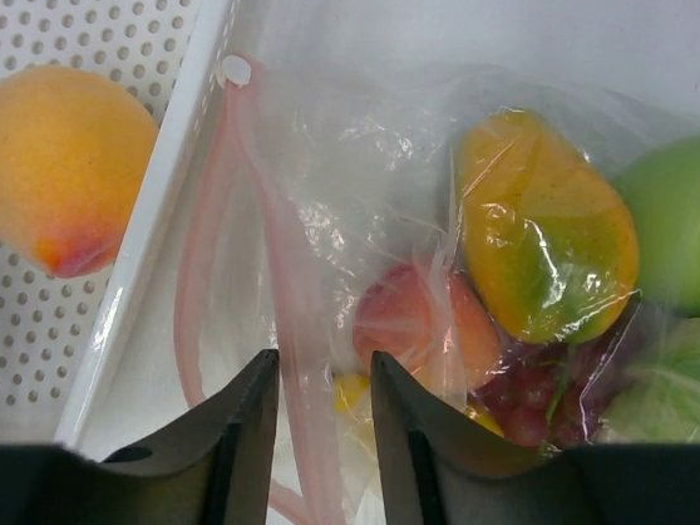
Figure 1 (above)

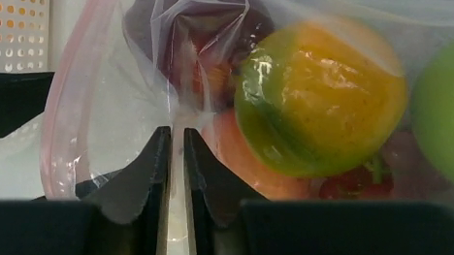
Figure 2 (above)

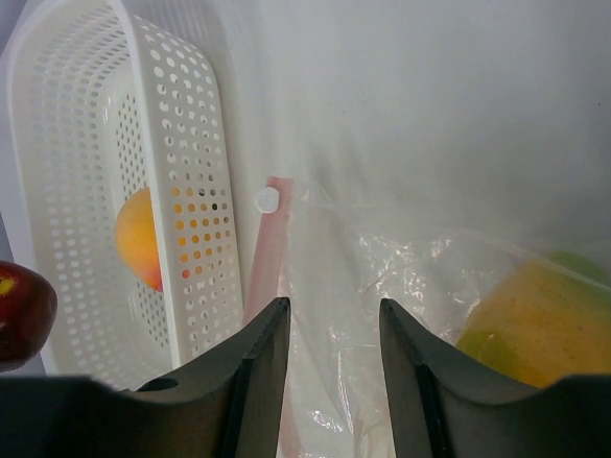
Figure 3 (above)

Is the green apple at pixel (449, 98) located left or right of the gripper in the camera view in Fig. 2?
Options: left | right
right
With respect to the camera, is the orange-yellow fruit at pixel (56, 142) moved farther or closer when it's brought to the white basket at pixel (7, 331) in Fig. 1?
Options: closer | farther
farther
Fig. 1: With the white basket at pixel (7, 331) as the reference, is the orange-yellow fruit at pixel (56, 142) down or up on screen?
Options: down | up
up
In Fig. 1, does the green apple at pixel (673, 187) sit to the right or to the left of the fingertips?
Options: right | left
right
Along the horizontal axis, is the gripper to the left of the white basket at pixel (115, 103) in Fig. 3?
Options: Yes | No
No
